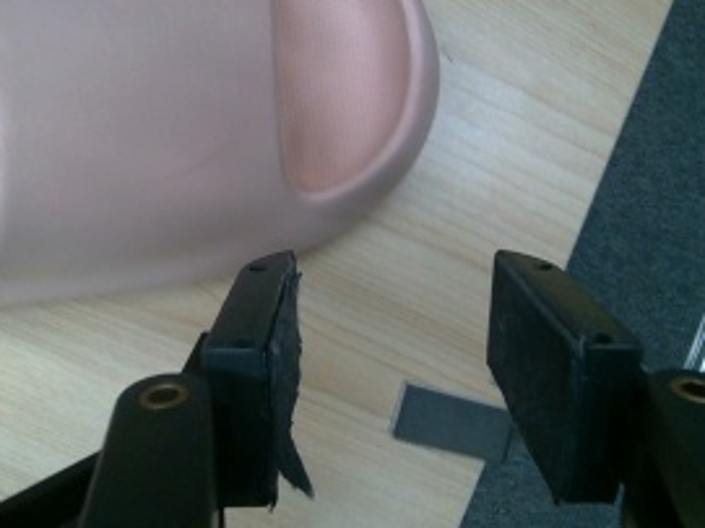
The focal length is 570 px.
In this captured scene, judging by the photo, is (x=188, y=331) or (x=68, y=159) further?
(x=188, y=331)

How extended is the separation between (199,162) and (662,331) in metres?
0.971

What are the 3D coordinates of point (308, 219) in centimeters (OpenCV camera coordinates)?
(-1.4, -1.4, 18.1)

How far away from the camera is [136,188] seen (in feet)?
0.480

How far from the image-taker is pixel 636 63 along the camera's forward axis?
9.25 inches

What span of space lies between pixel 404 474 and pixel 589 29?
0.194m

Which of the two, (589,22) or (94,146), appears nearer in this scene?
(94,146)

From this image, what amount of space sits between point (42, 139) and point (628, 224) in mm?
964

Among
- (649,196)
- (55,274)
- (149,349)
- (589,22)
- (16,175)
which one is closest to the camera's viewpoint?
(16,175)

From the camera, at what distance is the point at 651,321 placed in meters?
0.935

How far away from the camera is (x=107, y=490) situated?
0.055 metres

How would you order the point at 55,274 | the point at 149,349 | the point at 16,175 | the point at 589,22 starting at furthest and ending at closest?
the point at 589,22
the point at 149,349
the point at 55,274
the point at 16,175

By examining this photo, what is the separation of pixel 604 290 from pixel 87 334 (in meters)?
0.888

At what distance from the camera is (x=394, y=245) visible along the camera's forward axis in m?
0.216

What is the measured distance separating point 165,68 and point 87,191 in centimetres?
3.6

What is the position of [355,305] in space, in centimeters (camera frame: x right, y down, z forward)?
(0.1, 1.5, 21.3)

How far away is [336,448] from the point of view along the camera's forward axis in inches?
8.23

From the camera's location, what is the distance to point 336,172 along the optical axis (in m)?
0.183

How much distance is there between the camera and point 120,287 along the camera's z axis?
0.610 ft

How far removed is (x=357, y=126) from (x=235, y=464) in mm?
133

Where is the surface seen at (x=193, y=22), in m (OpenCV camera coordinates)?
(-0.041, -0.062, 0.144)

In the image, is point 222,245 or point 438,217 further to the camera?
point 438,217

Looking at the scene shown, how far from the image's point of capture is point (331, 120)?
0.191m
